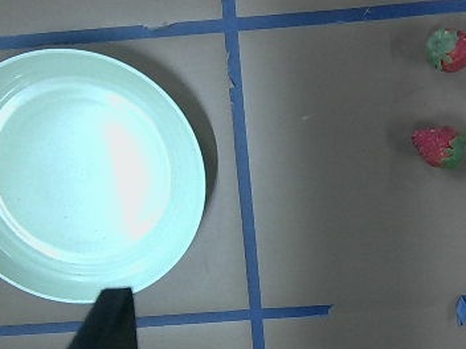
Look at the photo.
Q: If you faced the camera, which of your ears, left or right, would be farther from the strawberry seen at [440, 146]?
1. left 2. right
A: 2. right
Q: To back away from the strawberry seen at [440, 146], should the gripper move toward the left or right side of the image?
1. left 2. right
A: 1. left
